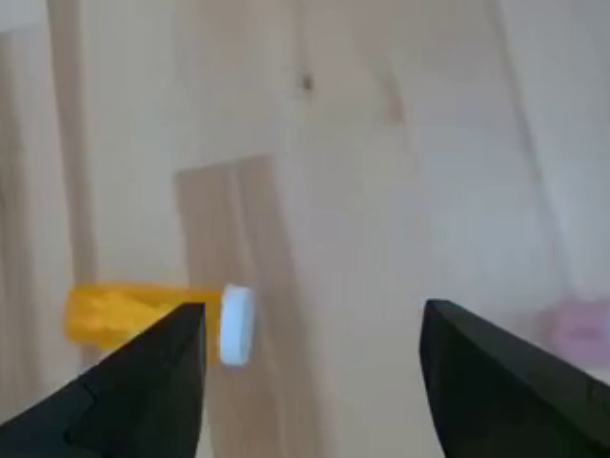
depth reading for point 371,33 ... 9 in
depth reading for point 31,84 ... 10 in
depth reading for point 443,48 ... 9 in
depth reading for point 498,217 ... 9 in
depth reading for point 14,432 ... 2 in
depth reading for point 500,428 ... 3 in
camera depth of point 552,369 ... 3 in
